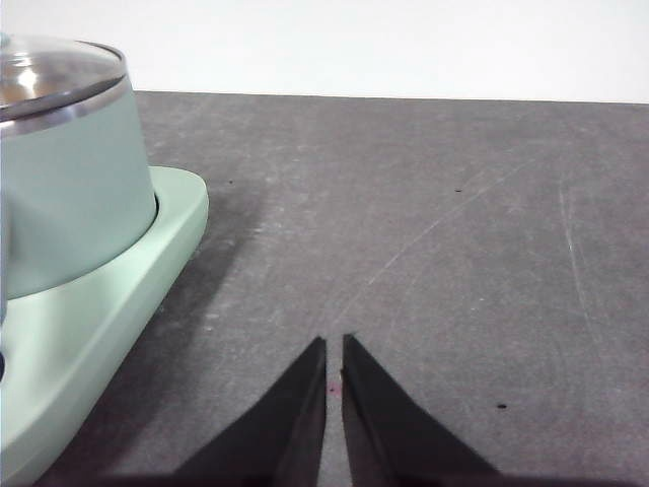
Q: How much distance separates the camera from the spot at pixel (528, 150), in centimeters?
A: 52.3 cm
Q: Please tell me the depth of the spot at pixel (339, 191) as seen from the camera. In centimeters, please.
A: 44.5 cm
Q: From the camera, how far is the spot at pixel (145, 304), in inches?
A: 9.9 in
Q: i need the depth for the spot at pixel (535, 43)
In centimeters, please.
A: 61.7 cm
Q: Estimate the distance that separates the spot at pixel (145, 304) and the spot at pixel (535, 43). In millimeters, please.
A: 604 mm
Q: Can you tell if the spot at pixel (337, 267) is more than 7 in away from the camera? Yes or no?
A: yes
